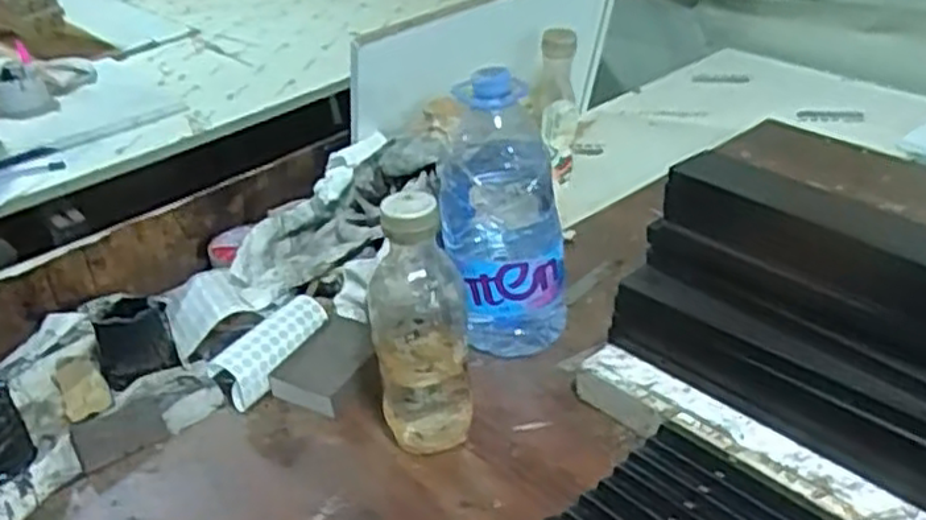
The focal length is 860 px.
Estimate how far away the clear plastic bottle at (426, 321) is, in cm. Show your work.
Endpoints: (407, 189), (427, 454)
Actual size: about 19.7 cm
Size in pixels = sqrt((427 - 407)^2 + (454 - 189)^2) = 266 px
Depth = focal length * actual size / size in pixels = 860 * 19.7 / 266 = 63.7 cm
